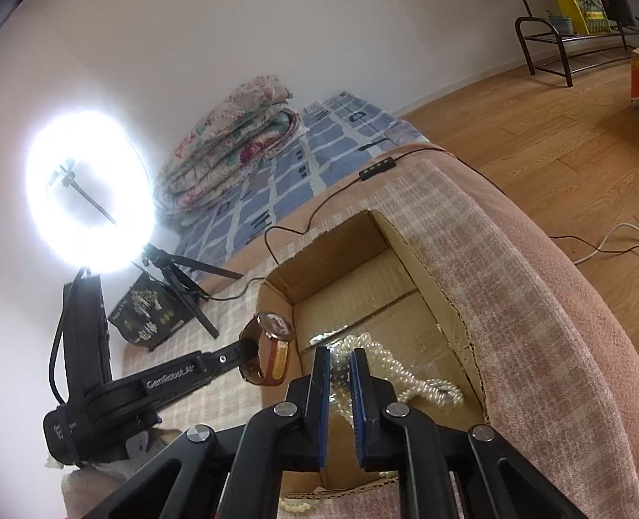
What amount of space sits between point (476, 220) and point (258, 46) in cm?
147.8

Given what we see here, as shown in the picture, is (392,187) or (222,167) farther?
(222,167)

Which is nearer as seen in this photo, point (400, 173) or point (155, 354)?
point (400, 173)

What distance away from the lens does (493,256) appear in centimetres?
24.0

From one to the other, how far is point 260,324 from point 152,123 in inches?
65.93

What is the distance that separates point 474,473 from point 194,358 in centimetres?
15.5

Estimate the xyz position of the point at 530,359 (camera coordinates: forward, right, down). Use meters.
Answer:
(0.166, 0.167, 0.076)

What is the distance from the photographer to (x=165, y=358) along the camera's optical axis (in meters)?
0.542

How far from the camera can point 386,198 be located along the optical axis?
42.0 cm

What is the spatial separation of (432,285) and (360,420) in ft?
0.539

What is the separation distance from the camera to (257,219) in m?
0.725

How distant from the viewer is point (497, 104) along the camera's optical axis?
1027 mm

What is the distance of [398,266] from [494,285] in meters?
0.115

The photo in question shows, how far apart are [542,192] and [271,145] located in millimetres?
986

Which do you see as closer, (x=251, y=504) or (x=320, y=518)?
(x=251, y=504)

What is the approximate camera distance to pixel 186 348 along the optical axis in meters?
0.508

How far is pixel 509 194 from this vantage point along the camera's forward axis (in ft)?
2.264

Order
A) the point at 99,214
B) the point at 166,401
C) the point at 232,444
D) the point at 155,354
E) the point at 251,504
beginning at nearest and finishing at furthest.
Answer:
the point at 251,504
the point at 232,444
the point at 166,401
the point at 99,214
the point at 155,354

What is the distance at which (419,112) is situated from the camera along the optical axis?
137.0 centimetres

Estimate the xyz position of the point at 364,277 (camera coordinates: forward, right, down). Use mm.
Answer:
(332, 53, 21)

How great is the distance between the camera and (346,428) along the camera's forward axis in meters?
0.220

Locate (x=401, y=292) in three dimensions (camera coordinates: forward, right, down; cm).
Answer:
(28.7, 8.6, 3.4)

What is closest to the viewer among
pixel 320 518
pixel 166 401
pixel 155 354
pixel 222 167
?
pixel 166 401
